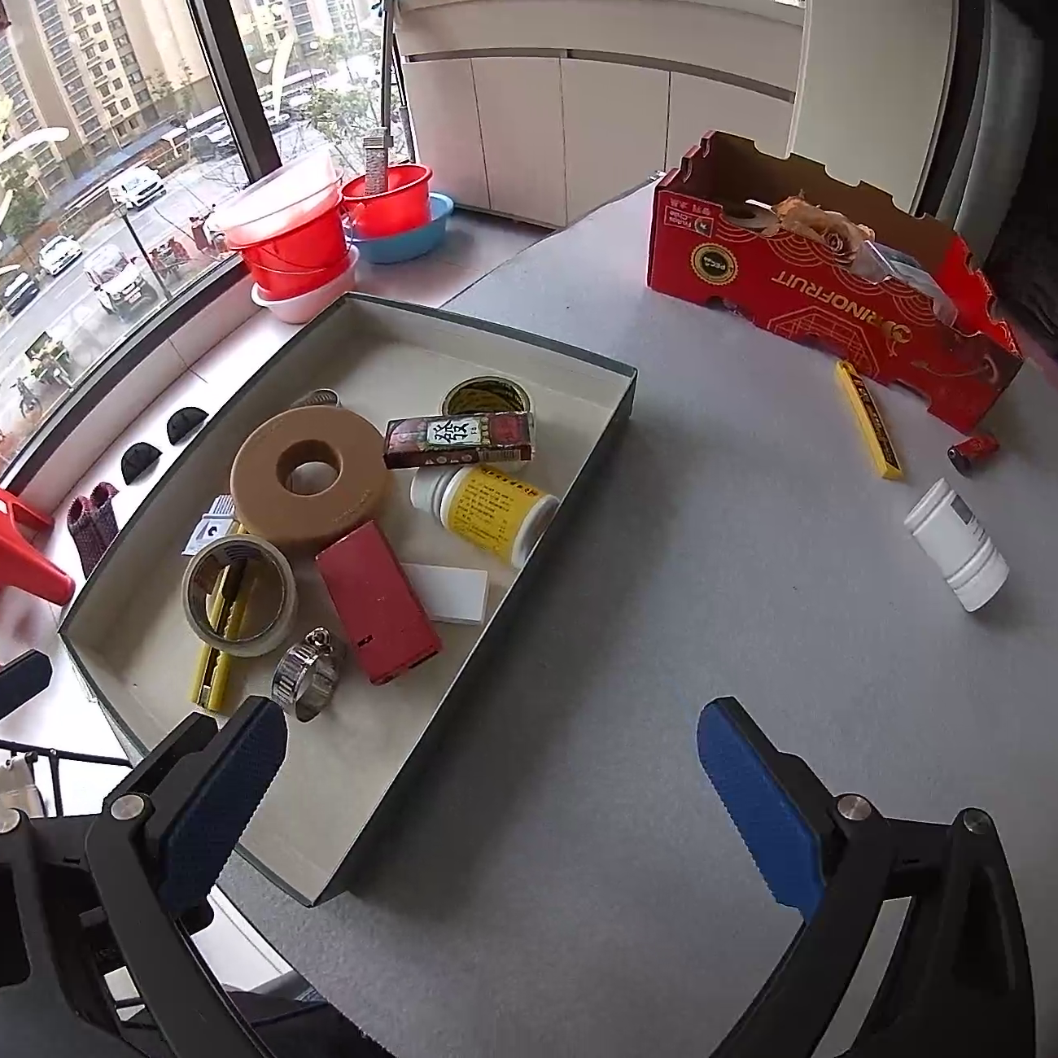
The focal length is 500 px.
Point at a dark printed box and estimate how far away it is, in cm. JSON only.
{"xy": [460, 440], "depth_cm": 21.1}
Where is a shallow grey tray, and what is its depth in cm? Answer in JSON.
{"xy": [572, 489], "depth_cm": 21.3}
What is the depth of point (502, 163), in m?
1.119
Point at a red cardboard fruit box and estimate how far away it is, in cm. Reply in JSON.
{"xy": [828, 286], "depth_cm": 23.8}
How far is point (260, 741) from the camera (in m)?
0.093
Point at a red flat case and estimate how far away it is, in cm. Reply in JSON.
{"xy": [377, 603], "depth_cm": 20.3}
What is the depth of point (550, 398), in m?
0.275
